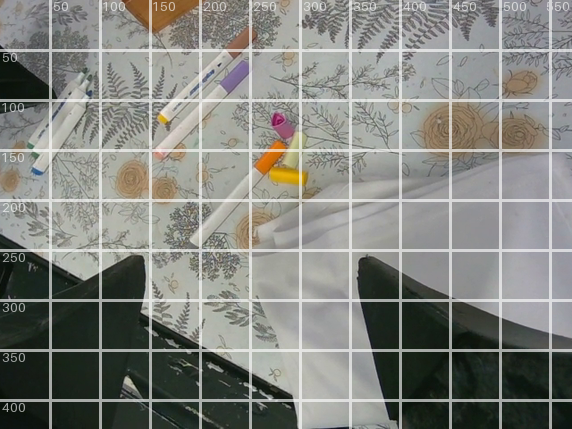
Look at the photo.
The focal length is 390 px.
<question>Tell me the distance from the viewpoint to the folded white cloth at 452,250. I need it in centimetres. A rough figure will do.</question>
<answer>The folded white cloth at 452,250 sits 26 cm from the camera.</answer>
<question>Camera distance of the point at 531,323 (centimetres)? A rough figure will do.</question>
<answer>Judging by eye, the point at 531,323 is 24 cm from the camera.</answer>
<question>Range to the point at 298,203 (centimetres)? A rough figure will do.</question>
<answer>Relative to the camera, the point at 298,203 sits at a depth of 33 cm.</answer>
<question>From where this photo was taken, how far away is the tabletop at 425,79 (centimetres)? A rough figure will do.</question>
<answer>Looking through the camera, the tabletop at 425,79 is about 31 cm away.</answer>
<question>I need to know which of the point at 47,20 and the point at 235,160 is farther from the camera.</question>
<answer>In terms of distance to the camera, between the point at 47,20 and the point at 235,160 the larger belongs to the point at 47,20.</answer>
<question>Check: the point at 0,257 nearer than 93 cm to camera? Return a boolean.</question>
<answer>True</answer>
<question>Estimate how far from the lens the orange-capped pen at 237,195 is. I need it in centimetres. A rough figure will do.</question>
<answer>The camera sees the orange-capped pen at 237,195 at a depth of 33 cm.</answer>
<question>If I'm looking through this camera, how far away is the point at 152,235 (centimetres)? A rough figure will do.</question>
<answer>Along the camera's viewing axis, the point at 152,235 is 36 cm out.</answer>
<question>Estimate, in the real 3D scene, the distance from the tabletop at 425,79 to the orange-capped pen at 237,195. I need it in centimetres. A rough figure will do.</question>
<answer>Taking depth into account, the tabletop at 425,79 and the orange-capped pen at 237,195 are 18 cm apart.</answer>
